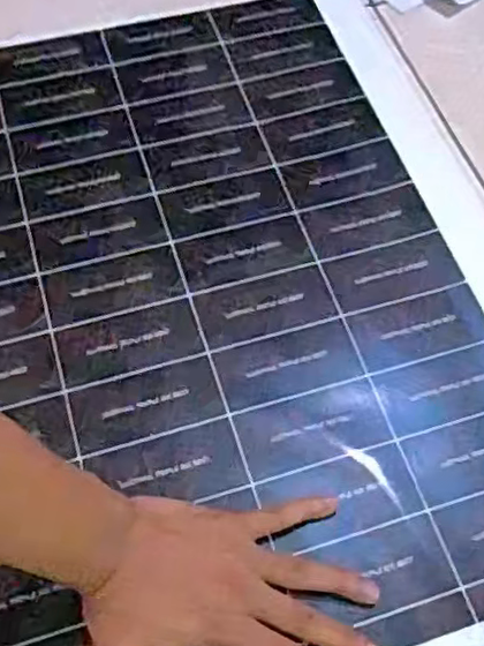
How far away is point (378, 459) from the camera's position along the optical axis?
452mm

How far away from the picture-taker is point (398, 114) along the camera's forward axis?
632mm

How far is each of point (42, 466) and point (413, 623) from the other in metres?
0.23

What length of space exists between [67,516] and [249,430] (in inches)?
6.04

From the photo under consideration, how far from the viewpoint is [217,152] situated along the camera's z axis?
0.61 m

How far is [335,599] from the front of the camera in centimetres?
40.1

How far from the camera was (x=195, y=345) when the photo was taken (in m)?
0.50

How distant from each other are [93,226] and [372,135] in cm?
23.8

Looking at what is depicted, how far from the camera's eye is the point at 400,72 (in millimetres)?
665

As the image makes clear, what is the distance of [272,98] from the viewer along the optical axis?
0.64 meters

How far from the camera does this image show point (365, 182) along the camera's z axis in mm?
579

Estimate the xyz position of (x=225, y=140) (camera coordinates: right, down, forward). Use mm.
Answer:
(-12, -149, 620)

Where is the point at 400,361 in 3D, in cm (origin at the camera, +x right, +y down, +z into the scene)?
(11.1, 2.8, 49.1)

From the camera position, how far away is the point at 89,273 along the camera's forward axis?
0.54 meters

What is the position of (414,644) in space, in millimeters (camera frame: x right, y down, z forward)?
(99, 185, 387)

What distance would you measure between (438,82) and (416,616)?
1.532ft
